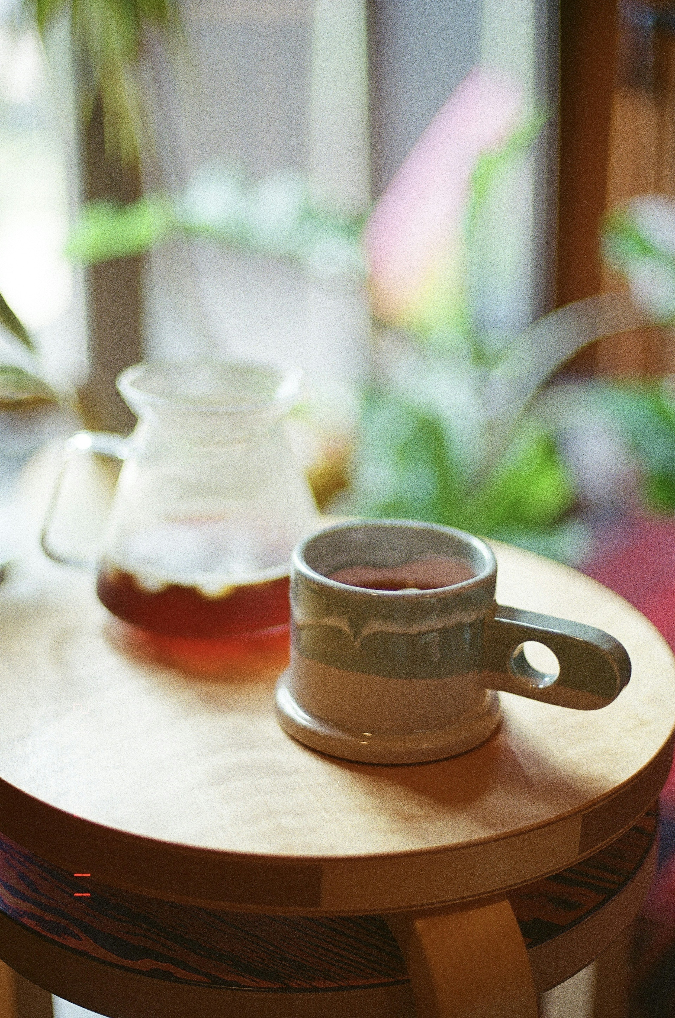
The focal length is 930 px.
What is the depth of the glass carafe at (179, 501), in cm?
63.5
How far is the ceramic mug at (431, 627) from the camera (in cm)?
47.7
